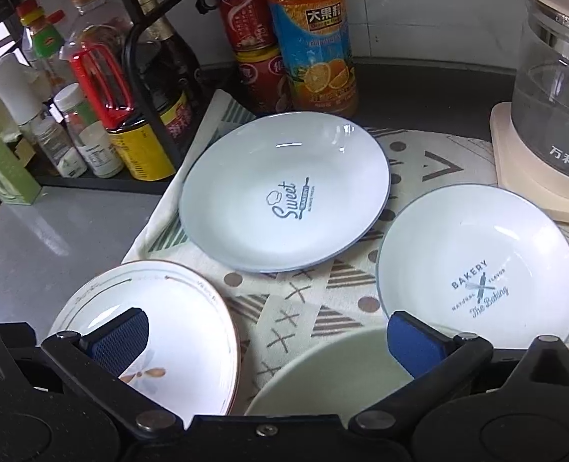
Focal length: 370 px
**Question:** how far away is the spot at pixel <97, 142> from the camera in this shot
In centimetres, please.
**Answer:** 42.0cm

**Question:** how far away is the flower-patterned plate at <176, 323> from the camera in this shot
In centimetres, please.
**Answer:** 30.9cm

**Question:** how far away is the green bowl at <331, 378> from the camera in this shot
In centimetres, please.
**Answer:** 18.5cm

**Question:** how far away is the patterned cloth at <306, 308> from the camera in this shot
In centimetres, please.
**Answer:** 30.4cm

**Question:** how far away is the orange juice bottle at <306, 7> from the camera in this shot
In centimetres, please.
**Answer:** 31.4cm

